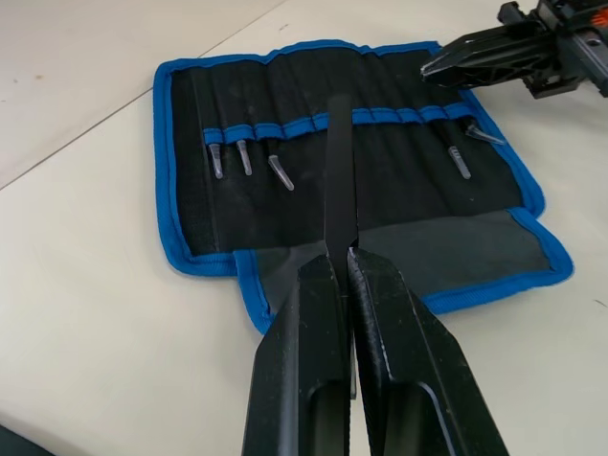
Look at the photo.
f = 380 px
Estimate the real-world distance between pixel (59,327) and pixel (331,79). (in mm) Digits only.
223

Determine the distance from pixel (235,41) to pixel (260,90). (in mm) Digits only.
74

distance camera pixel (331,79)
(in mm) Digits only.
270

